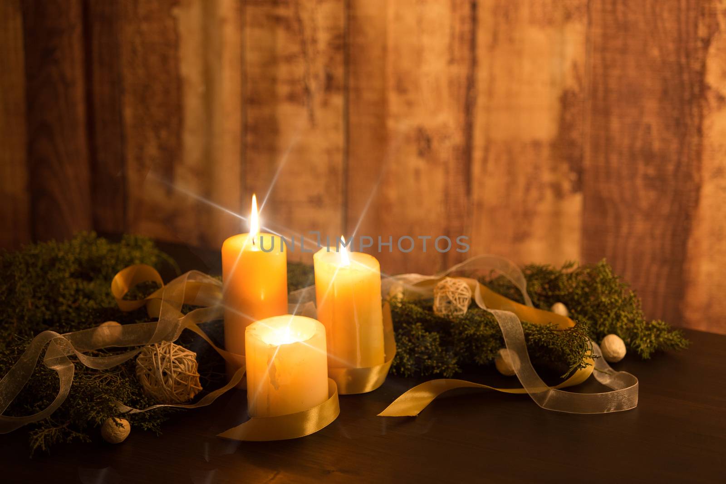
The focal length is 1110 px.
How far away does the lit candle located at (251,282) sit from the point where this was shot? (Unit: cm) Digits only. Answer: 106.1
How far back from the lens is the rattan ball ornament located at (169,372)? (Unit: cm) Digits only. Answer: 101.3
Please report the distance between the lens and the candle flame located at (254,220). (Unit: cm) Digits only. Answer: 109.2
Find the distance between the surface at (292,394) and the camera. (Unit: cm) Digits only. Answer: 98.8
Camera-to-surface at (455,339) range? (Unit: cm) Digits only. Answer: 111.1
